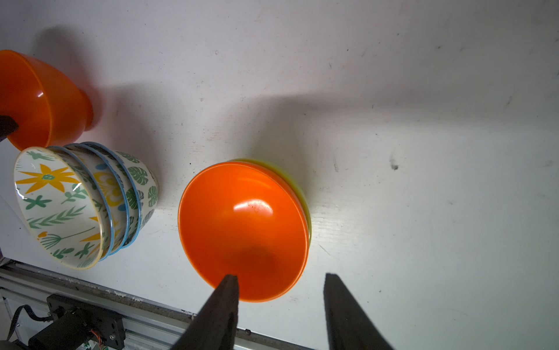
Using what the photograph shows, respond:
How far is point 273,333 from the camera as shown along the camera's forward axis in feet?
0.881

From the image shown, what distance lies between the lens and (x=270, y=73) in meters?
0.198

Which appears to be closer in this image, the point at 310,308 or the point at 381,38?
the point at 381,38

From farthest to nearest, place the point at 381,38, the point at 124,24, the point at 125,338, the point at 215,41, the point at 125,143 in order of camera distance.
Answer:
1. the point at 125,338
2. the point at 125,143
3. the point at 124,24
4. the point at 215,41
5. the point at 381,38

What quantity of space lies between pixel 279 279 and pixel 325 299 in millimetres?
85

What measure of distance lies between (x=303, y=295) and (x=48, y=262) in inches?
19.70

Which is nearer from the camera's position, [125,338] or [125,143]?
[125,143]

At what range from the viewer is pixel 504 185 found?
0.542ft

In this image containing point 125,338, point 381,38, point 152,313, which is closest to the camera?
point 381,38

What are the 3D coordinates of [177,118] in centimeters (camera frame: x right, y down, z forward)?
(-12.4, -6.2, 23.8)

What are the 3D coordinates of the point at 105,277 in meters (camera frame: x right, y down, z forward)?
(-0.309, 0.172, 0.347)

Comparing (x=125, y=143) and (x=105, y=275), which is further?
(x=105, y=275)

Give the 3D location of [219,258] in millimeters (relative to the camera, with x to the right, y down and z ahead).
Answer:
(-57, 75, 185)

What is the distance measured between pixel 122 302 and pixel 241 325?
237 mm

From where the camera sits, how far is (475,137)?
0.538 ft

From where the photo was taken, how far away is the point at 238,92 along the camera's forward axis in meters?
0.210

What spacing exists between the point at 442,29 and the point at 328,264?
227 millimetres

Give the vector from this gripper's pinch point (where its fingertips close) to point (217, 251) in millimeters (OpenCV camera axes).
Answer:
(-59, 19, 92)

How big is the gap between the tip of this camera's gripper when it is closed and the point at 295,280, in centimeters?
6.3

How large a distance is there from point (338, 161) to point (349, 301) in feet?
0.457

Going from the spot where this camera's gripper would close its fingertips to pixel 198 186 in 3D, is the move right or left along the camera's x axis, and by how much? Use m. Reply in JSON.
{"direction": "left", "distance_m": 0.069}

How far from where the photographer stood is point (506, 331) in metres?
0.188

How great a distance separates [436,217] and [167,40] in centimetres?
32.9

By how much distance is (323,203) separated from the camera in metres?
0.211

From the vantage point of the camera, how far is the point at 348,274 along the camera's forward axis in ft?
0.722

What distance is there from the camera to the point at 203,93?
22.2 cm

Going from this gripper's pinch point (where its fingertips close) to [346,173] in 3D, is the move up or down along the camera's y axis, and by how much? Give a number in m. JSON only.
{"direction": "up", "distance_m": 0.051}
